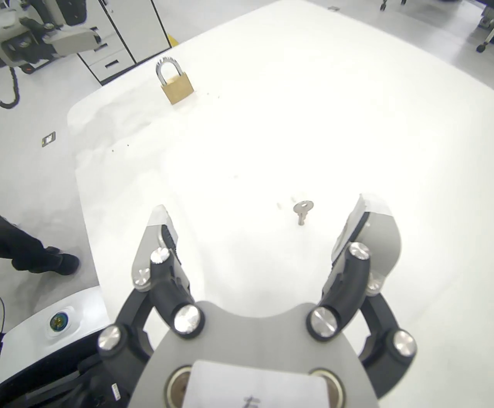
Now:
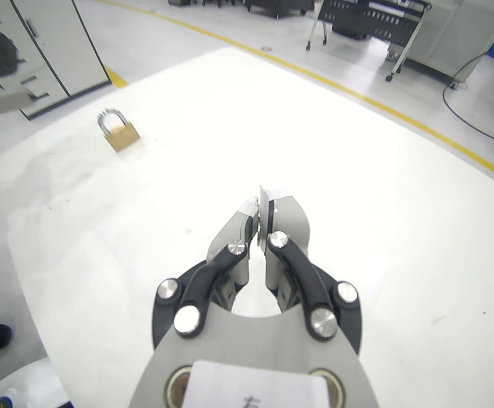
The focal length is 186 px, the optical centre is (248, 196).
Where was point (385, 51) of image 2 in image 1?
[478, 16]
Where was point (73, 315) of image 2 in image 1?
[124, 242]
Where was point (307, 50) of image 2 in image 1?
[381, 10]
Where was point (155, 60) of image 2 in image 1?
[212, 26]
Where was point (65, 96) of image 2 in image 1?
[131, 63]
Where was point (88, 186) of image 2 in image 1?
[145, 133]
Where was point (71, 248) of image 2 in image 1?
[128, 186]
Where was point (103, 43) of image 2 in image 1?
[164, 11]
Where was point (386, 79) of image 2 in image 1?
[477, 50]
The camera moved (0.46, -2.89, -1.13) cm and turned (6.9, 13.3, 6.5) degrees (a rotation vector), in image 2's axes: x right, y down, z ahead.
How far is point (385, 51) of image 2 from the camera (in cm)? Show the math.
Same point in image 1: (478, 16)
Lens distortion: too large to triangulate
Depth ≈ 241.1 cm
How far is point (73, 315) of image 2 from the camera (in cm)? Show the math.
Same point in image 1: (124, 242)
Lens distortion: too large to triangulate
Depth ≈ 17.6 cm
